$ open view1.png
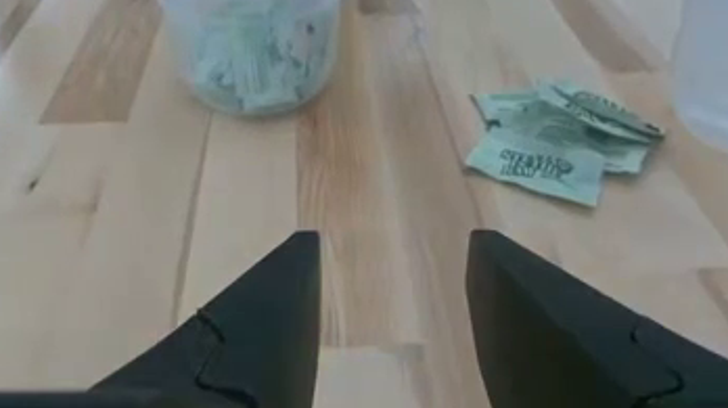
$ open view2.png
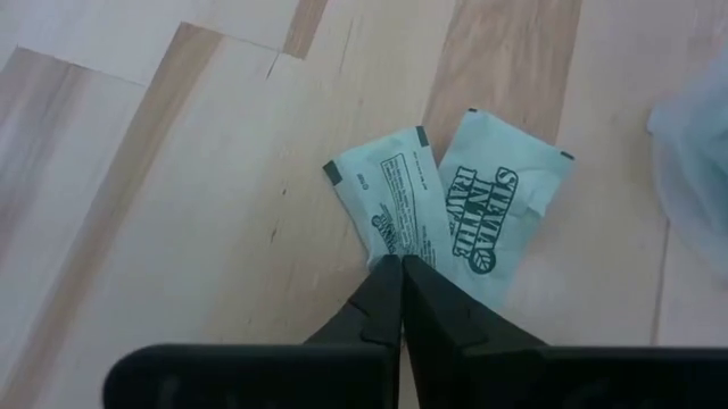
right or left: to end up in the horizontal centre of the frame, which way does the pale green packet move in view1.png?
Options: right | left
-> left
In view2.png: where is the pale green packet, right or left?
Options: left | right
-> right
